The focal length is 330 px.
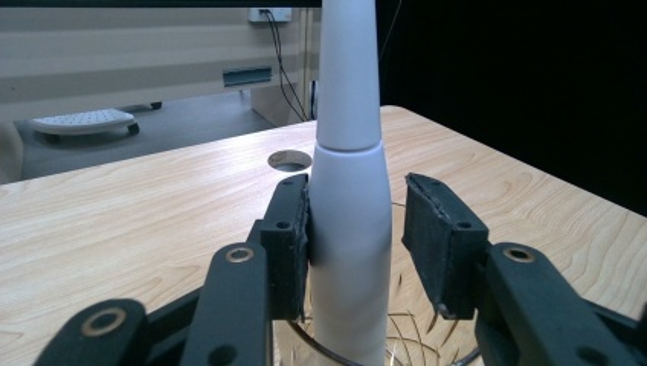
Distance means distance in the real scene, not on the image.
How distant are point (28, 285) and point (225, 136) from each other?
1.52m

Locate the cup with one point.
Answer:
(397, 343)

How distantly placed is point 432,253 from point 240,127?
70.29 inches

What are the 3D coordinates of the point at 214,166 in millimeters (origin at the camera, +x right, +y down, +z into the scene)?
(-117, -17, 352)

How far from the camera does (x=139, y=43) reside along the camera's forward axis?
1.09 meters

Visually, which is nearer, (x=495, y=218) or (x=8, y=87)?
(x=495, y=218)

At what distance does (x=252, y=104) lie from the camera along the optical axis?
78.03 inches

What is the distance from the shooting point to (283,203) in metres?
0.09

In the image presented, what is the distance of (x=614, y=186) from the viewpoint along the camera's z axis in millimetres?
895

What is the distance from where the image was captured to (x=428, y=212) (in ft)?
0.29

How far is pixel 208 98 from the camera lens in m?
2.08

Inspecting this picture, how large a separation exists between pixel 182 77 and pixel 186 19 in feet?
0.66

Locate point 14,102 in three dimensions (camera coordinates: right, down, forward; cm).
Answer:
(-93.7, -24.3, 99.6)

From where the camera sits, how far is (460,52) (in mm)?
1190

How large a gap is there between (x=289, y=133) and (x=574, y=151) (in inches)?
37.03

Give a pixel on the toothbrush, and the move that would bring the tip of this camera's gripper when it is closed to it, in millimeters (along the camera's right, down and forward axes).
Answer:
(350, 191), offset (-3, -5, -28)

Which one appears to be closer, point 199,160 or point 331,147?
point 331,147

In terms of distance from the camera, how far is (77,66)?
1035mm

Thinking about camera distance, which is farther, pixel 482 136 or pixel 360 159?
pixel 482 136
